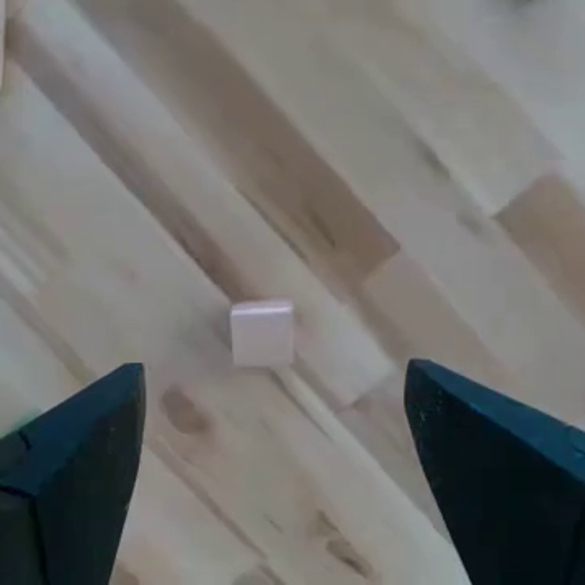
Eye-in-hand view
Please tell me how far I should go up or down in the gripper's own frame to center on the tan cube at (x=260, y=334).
down by 58mm

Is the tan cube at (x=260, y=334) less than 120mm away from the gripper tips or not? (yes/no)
no

